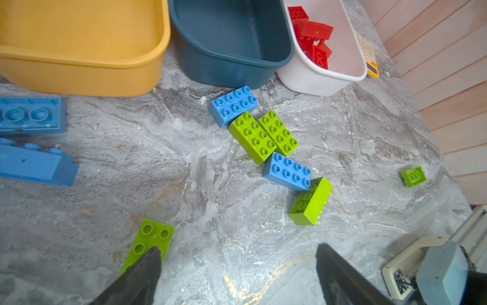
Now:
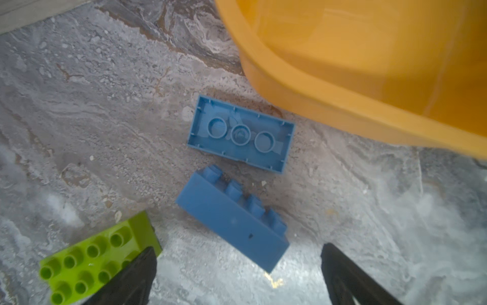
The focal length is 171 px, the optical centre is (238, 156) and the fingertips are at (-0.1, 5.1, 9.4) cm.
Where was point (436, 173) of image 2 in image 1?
[176, 107]
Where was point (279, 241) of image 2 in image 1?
[52, 157]
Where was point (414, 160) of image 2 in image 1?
[161, 104]
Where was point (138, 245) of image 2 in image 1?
out of view
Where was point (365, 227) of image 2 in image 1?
[147, 147]
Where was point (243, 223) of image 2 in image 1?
[14, 155]
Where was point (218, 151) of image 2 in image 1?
out of view
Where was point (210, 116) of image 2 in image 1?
out of view
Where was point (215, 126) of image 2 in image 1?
out of view
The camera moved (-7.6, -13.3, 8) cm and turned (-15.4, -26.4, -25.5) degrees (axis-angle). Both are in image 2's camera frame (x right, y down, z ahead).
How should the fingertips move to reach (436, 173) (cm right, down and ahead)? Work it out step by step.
In image 1: (176, 107)
Lens distortion: small
Without the rotation = (176, 107) rotated by (15.4, 26.4, 25.5) degrees = (294, 48)
Shift in x = 294 − 436 = -142 px
Pixels from centre = 294 − 238 = 56 px
Depth = (focal length × move right − pixels from centre × move ahead) ÷ shift = (171 × (-7.6) − 56 × 8) ÷ (-142) = (-1299.6 − 448) ÷ (-142) = -1747.6 ÷ (-142) = 12.3 cm
Right of the camera = (x − centre x) × depth ÷ focal length = (436 − 238) × 12.3 ÷ 171 = 14.2 cm
Down from the camera = (y − centre y) × depth ÷ focal length = (173 − 156) × 12.3 ÷ 171 = 1.2 cm
From the fingertips = (right, down, depth) − fingertips = (14.2, 1.2, 12.3) − (-0.1, 5.1, 9.4) = (14.3, -3.9, 2.9) cm
Between the fingers? no
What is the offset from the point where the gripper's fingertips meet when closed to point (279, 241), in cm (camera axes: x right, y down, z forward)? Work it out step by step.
In image 1: (52, 157)
Lens distortion: small
Without the rotation = (52, 157) rotated by (15.4, 26.4, 25.5) degrees = (185, 67)
Shift in y = 67 − 241 = -174 px
Pixels from centre = 67 − 156 = -89 px
Depth = (focal length × move down − pixels from centre × move ahead) ÷ shift = (171 × (-13.3) − (-89) × 8) ÷ (-174) = (-2274.3 − (-712)) ÷ (-174) = -1562.3 ÷ (-174) = 9.0 cm
Right of the camera ≈ 2.1 cm
Down from the camera ≈ 4.1 cm
From the fingertips = (right, down, depth) − fingertips = (2.1, 4.1, 9.0) − (-0.1, 5.1, 9.4) = (2.2, -1.0, -0.4) cm
Between the fingers? maybe
